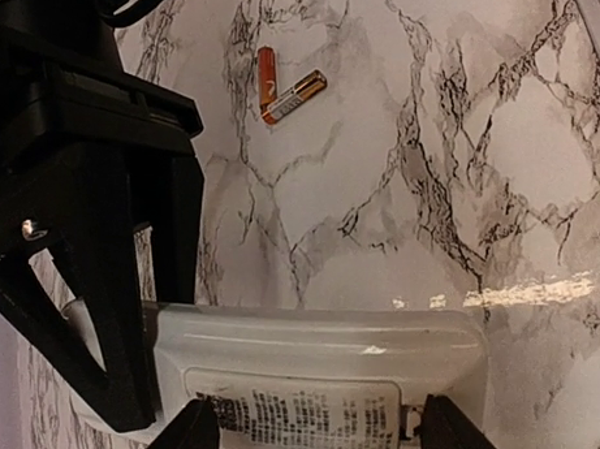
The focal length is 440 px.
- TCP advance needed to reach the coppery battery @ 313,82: 0.176 meters.
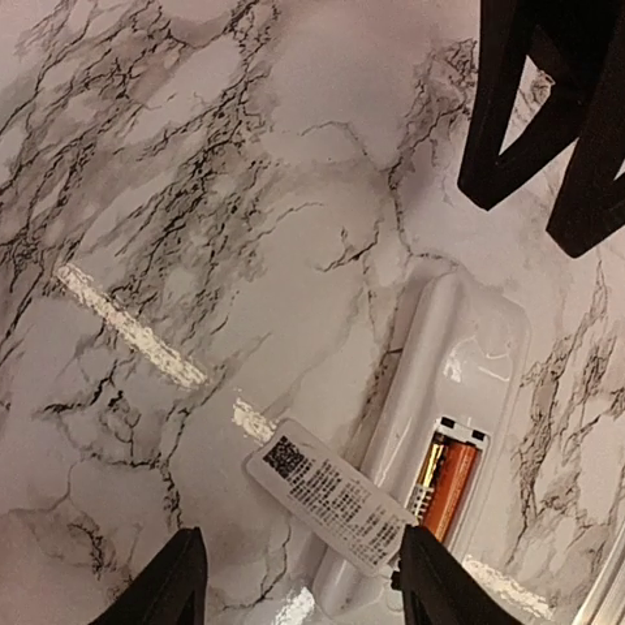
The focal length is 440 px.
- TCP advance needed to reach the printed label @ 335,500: 0.033 meters.
